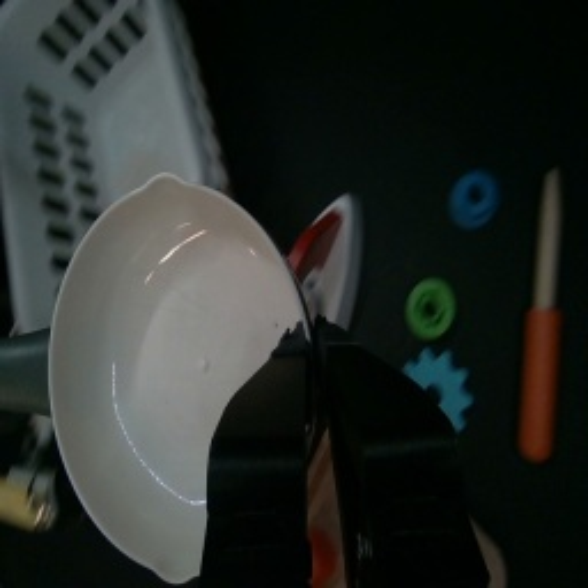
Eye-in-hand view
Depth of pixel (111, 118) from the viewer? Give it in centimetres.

Approximately 41.2 centimetres.

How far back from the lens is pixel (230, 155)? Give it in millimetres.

I'd say 372 millimetres.

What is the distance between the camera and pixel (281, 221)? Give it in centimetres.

Looks like 34.0 centimetres.

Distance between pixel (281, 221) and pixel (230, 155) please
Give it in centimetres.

Somewhere around 8.4 centimetres.

